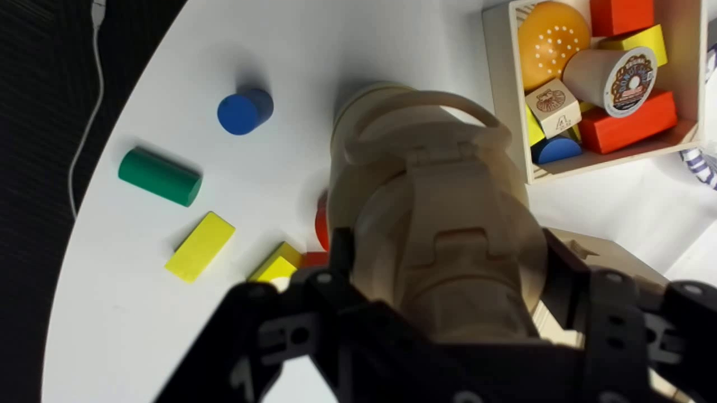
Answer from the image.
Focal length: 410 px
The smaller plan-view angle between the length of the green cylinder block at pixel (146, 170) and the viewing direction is 66°.
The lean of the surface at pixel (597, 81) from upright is 13°.
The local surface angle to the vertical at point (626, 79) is 72°.
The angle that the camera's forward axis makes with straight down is 20°.
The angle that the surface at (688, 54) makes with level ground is 82°.
